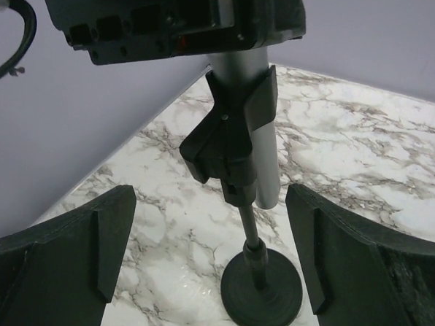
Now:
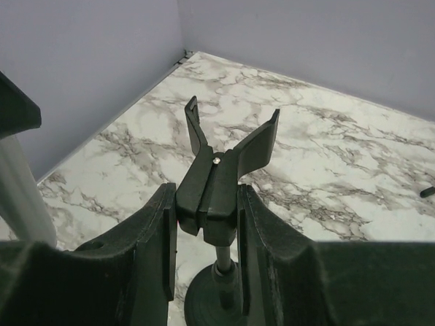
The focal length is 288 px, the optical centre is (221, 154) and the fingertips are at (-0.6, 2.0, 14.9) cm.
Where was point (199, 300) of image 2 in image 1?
[235, 279]
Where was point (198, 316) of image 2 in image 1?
[233, 294]
